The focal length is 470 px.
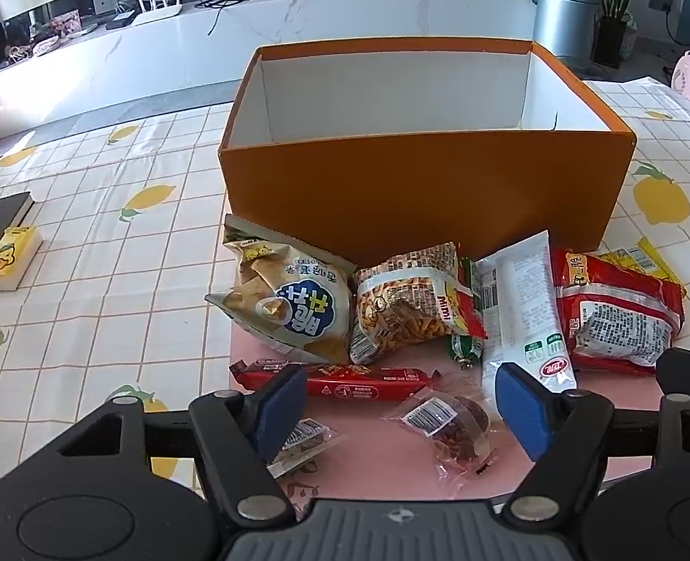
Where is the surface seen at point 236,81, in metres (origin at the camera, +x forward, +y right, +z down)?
(1.630, -0.433, -0.749)

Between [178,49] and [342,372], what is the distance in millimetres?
1667

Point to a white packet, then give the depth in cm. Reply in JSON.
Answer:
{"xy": [522, 307], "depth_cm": 28.4}

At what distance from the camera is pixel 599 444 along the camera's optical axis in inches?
2.85

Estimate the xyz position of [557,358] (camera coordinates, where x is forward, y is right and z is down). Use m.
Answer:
(0.247, 0.122, 0.046)

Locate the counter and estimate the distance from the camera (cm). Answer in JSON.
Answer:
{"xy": [106, 245], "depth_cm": 40.0}

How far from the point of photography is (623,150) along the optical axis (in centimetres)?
27.9

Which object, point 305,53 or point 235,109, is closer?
point 235,109

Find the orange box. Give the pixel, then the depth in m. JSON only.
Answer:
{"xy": [423, 195], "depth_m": 0.302}

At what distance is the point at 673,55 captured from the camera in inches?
71.04

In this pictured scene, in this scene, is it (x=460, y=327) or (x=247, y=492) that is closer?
(x=247, y=492)

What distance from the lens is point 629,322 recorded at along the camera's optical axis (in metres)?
0.261

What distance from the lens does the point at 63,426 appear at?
0.272m

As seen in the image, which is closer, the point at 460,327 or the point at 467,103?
the point at 460,327

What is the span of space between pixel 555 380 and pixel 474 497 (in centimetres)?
8.1

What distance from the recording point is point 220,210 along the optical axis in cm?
41.9

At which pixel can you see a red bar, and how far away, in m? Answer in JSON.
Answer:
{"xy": [361, 381], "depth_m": 0.258}

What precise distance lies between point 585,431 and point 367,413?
0.203 m

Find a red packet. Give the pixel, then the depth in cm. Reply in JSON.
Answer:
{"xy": [616, 313], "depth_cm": 26.3}

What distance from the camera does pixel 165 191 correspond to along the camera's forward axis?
44.9 cm

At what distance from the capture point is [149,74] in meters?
1.559

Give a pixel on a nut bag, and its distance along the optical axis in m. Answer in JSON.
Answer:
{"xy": [410, 307], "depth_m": 0.268}

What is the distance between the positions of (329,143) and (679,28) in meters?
2.645
